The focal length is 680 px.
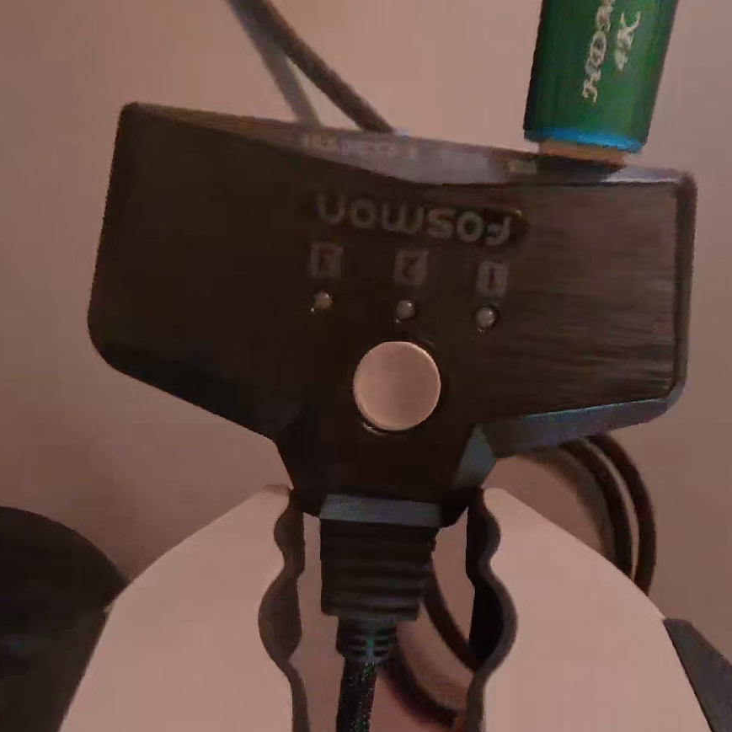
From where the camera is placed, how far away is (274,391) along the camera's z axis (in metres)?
0.117

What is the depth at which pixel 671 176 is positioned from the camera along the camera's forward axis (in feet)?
0.387

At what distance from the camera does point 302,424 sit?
11.6 cm

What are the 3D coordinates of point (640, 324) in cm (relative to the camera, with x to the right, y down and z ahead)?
(4.5, -0.5, 11.6)

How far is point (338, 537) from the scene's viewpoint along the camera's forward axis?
119 millimetres

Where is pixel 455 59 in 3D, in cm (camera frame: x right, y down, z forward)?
(3.2, -10.1, 27.4)

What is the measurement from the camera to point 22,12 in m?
0.213

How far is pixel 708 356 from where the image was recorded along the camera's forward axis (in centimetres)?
30.7

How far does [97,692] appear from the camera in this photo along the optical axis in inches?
2.92

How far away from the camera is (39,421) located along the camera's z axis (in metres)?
0.190

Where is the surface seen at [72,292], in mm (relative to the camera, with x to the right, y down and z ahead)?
(-81, -17, 202)

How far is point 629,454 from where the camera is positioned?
278 mm
